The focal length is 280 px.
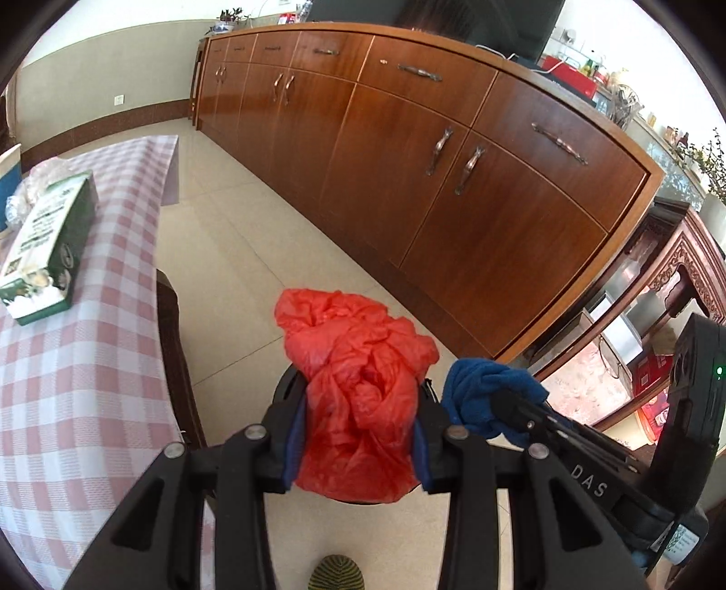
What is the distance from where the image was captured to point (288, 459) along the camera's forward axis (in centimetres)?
6.9

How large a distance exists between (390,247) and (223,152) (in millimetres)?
1249

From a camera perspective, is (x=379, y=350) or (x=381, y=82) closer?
(x=379, y=350)

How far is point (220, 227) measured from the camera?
878 millimetres

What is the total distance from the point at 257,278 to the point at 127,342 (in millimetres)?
681

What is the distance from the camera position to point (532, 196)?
467 mm

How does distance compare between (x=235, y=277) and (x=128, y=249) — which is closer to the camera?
(x=128, y=249)

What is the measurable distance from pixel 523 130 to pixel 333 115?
576mm

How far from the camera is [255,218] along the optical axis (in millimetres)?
960

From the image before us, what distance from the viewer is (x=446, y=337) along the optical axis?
2.603 feet

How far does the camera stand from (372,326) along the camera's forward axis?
10.6cm

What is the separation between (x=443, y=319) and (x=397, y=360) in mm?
721

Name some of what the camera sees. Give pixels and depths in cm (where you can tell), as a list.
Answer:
- bin [286, 385]
- carved wooden stand [688, 240]
- pink checked cloth [90, 363]
- green tissue box [45, 254]
- crumpled red plastic bag [358, 363]: 9.4 cm

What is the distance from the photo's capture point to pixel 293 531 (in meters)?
0.394

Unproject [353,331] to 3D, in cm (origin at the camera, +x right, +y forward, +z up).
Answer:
(0.0, 10.3, -0.8)

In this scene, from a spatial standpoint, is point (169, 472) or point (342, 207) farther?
point (342, 207)

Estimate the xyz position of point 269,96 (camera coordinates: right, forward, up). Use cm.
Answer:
(-35.7, 87.4, 89.6)

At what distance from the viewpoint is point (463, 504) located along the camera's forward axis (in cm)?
4.8
